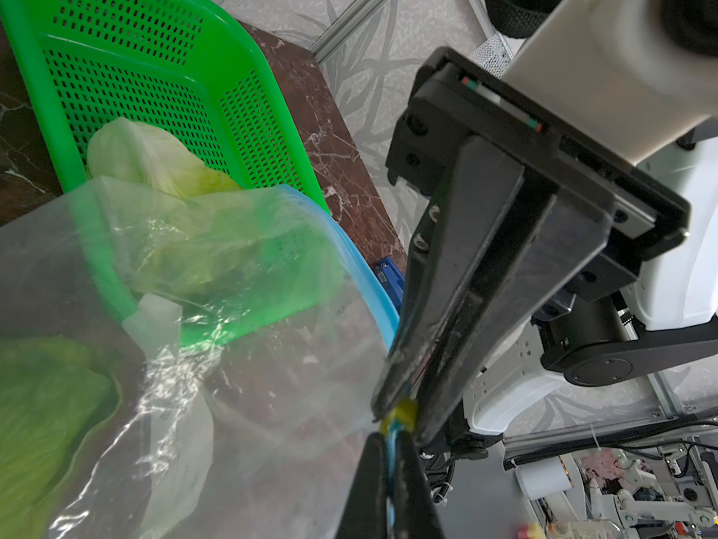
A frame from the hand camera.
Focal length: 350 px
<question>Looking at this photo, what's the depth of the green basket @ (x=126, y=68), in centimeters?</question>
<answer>42.9 centimeters</answer>
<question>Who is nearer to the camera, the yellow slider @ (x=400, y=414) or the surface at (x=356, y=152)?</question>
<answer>the yellow slider @ (x=400, y=414)</answer>
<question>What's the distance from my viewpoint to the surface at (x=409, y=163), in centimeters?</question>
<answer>13.7 centimeters</answer>
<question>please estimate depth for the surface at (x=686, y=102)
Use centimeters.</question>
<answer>5.8 centimeters</answer>
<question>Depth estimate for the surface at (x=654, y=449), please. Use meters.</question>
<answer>0.660 meters</answer>
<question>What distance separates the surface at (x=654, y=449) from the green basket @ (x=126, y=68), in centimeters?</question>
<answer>106.8 centimeters</answer>
